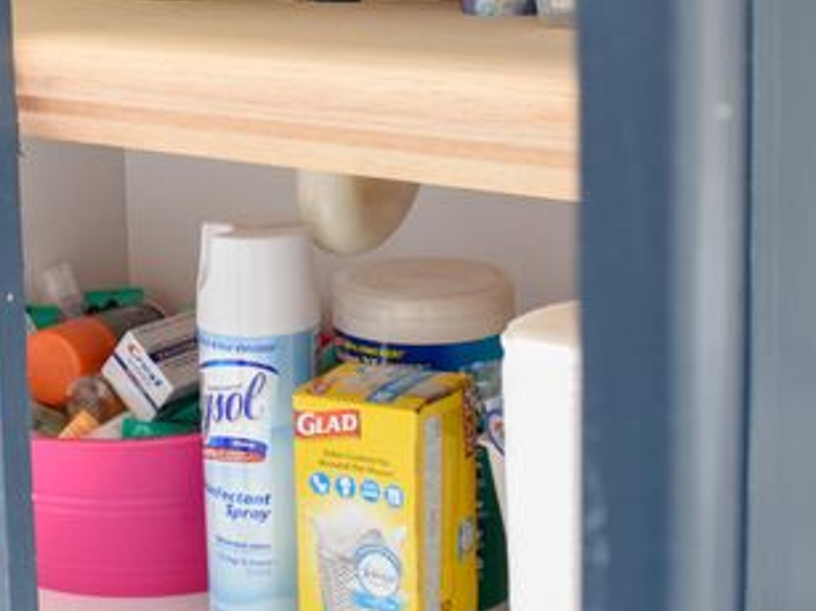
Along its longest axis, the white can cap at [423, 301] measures 0.10 m.
